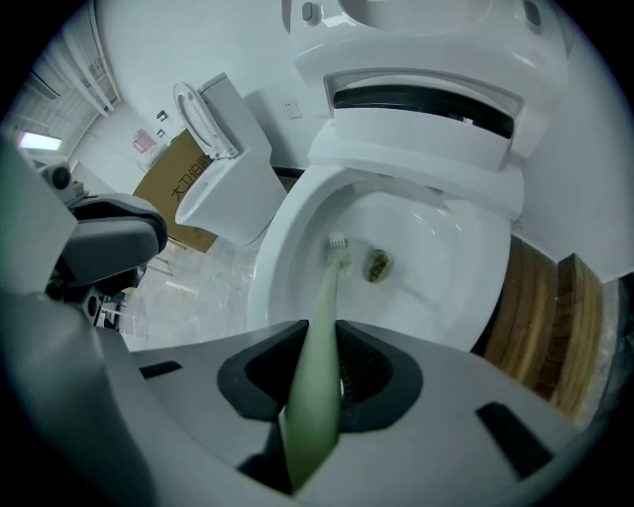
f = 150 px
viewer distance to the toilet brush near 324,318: 4.2 inches
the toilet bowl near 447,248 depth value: 9.6 inches
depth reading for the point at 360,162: 9.9 inches
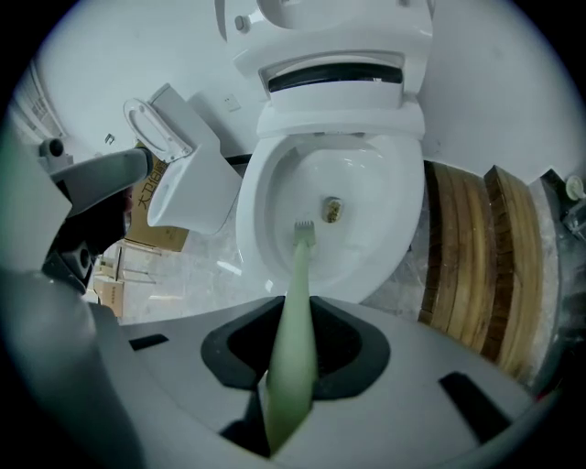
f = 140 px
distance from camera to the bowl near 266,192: 12.9 inches
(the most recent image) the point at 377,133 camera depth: 9.6 inches
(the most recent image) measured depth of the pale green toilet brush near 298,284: 4.3 inches
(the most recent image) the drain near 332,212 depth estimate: 19.5 inches
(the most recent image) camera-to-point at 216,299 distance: 28.5 inches
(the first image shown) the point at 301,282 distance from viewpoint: 12.9 inches
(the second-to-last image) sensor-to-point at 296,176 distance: 37.9 inches
